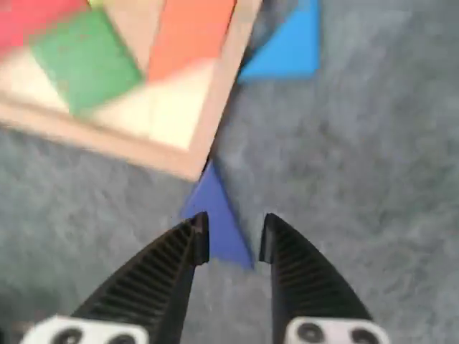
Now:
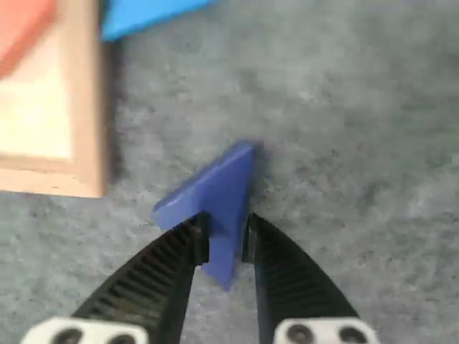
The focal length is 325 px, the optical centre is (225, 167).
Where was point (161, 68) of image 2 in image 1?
[264, 106]
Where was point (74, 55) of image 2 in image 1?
[221, 86]
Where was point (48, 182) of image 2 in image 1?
[165, 162]
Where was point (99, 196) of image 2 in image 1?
[196, 180]
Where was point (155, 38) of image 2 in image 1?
[268, 87]
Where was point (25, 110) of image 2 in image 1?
[165, 109]
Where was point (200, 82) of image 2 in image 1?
[286, 121]
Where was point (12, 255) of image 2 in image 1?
[98, 210]
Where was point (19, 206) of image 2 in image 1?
[123, 174]
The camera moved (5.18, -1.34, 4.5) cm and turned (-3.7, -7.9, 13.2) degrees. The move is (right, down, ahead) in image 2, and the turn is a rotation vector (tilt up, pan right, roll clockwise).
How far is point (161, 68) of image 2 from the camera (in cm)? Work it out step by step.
Same point in image 1: (264, 106)
Lens distortion: small
Without the rotation = (264, 106) rotated by (3.7, 7.9, -13.2) degrees = (293, 70)
Parallax in x = 293 - 161 = 132 px
Pixels from centre = 293 - 225 = 68 px
Depth = (focal length * move right - pixels from centre * move ahead) / parallax = (325 * 5.18 - 68 * 4.5) / 132 = (1683.5 - 306) / 132 = 1377.5 / 132 = 10.4 cm
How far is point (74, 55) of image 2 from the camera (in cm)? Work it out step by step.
Same point in image 1: (221, 86)
Lens distortion: small
Without the rotation = (221, 86) rotated by (3.7, 7.9, -13.2) degrees = (245, 61)
Parallax in x = 245 - 74 = 171 px
Pixels from centre = 245 - 225 = 20 px
Depth = (focal length * move right - pixels from centre * move ahead) / parallax = (325 * 5.18 - 20 * 4.5) / 171 = (1683.5 - 90) / 171 = 1593.5 / 171 = 9.3 cm
